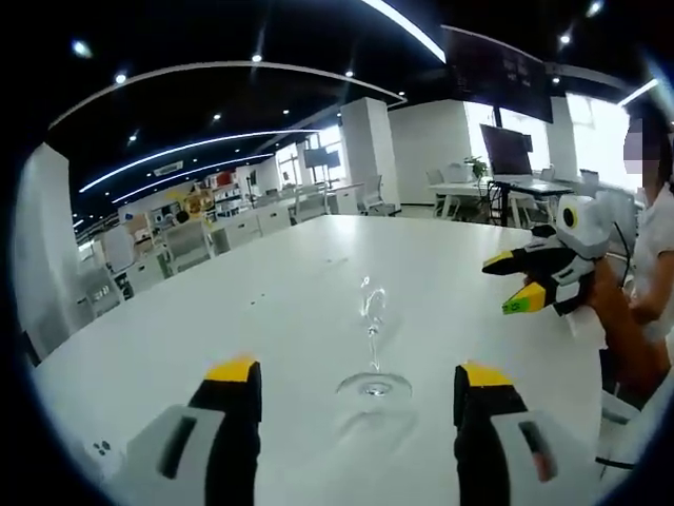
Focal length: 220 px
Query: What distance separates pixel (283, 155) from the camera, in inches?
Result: Approximately 221.6 in
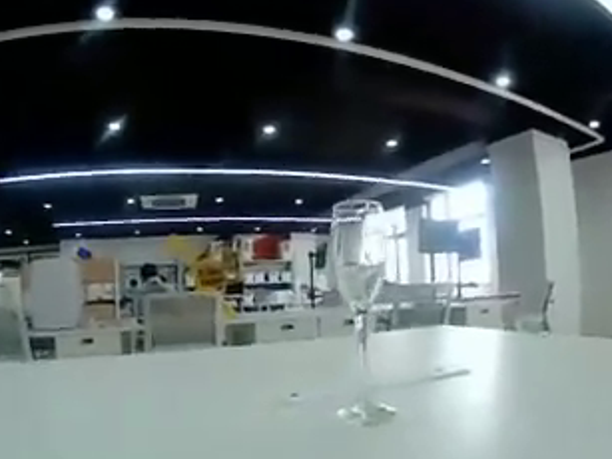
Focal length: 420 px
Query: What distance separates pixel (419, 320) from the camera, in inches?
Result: Approximately 114.0 in
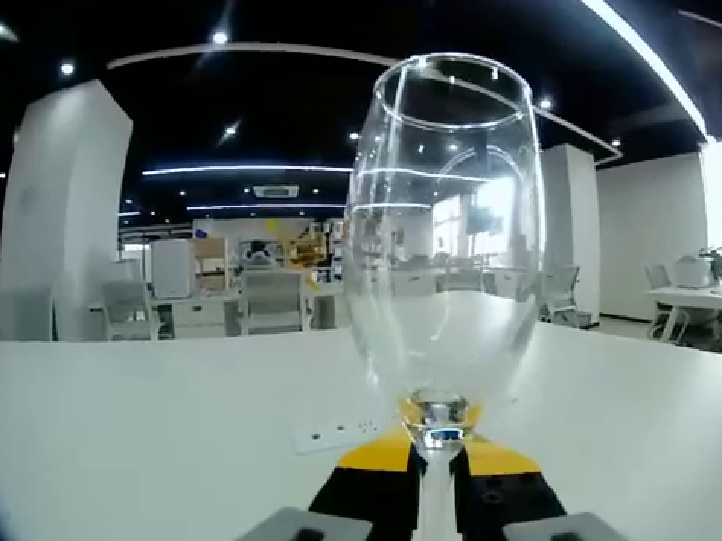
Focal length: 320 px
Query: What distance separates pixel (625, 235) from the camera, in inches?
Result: Approximately 149.3 in
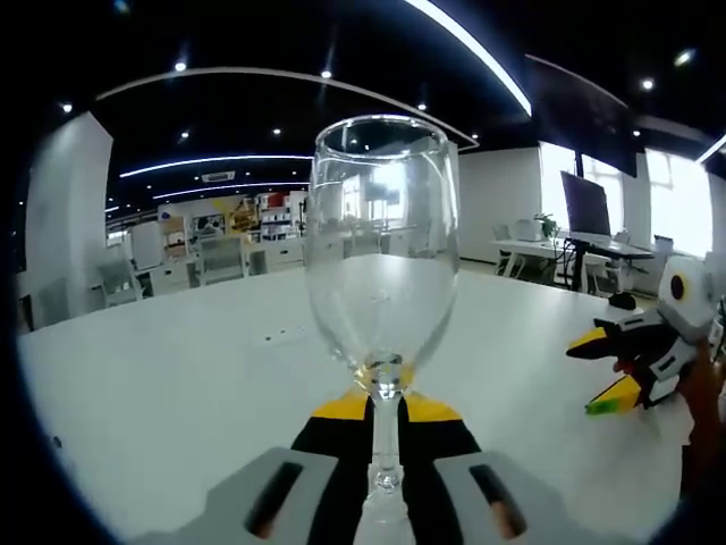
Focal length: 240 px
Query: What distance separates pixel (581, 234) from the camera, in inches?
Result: Approximately 22.9 in
